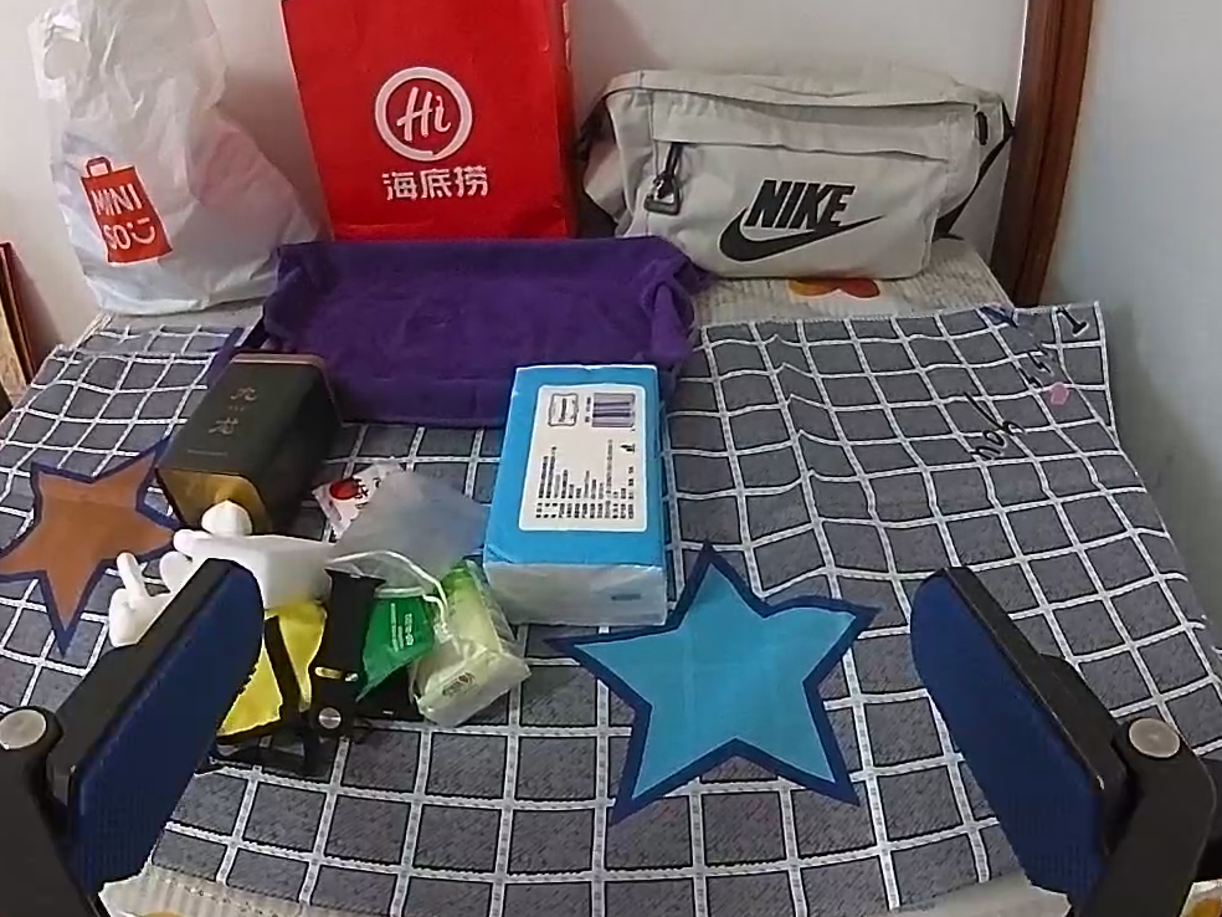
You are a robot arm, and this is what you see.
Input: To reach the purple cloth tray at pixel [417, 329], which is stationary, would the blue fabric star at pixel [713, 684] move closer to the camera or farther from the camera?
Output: farther
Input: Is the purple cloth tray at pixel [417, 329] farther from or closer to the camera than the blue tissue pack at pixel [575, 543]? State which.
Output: farther
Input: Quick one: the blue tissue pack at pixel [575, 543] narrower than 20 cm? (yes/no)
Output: Yes
